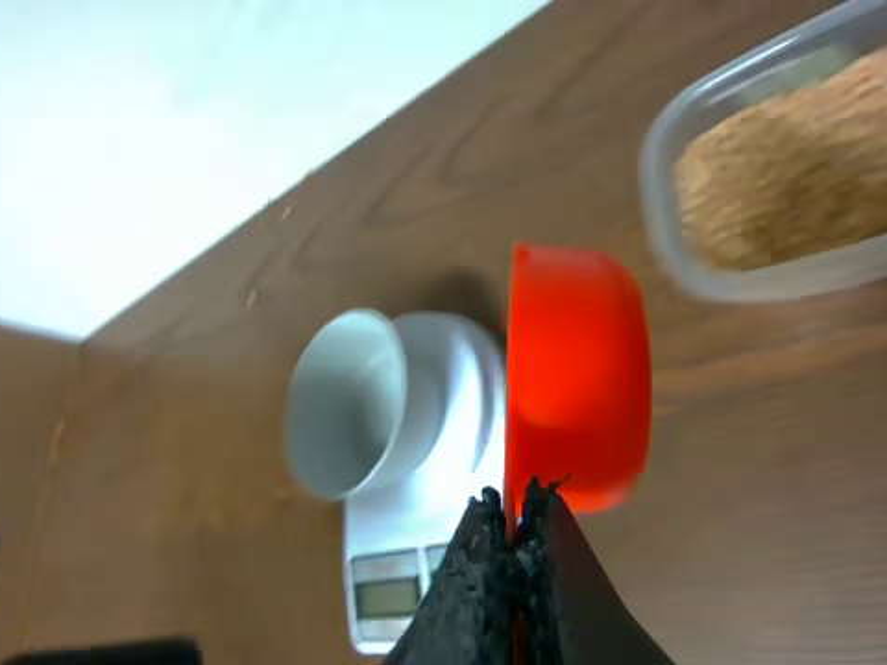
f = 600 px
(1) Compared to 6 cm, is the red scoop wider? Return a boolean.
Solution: false
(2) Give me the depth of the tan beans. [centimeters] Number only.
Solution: 25.9
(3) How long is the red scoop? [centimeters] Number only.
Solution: 5.3
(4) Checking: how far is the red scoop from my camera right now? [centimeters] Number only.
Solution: 11.1
